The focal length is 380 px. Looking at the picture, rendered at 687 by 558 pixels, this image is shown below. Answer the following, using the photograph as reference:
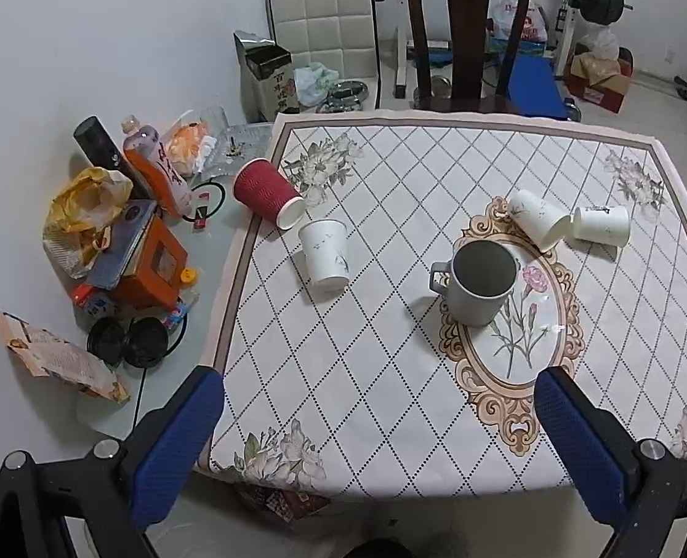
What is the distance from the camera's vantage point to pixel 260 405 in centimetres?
48.6

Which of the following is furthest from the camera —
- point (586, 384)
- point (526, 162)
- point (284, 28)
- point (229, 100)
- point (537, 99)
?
point (537, 99)

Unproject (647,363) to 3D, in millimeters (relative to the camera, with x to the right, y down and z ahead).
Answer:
(448, 137, 418)

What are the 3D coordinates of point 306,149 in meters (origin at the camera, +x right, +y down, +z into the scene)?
(-0.075, -0.254, 0.713)

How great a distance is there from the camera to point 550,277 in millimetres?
512

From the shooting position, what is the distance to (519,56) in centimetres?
157.3

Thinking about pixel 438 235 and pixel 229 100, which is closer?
pixel 438 235

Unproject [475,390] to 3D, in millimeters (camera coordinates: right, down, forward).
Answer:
(168, 147, 454)

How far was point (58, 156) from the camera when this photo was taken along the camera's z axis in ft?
1.557

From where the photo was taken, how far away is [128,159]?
1.750 ft

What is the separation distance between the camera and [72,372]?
410mm

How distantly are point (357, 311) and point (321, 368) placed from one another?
0.096 metres

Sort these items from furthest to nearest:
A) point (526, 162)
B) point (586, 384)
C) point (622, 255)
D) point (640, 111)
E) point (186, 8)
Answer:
point (640, 111)
point (186, 8)
point (526, 162)
point (622, 255)
point (586, 384)

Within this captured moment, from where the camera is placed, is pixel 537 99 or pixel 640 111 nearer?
pixel 537 99

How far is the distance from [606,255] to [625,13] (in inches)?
94.40

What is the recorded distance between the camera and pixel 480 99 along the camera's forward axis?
4.031ft

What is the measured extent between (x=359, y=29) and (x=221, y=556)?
158.4 centimetres

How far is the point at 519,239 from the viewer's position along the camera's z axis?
1.807 ft

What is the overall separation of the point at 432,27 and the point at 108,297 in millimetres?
2334

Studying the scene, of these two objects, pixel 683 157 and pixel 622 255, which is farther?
pixel 683 157

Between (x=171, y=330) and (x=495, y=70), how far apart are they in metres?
1.899

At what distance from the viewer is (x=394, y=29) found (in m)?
2.007

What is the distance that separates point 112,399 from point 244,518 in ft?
1.142
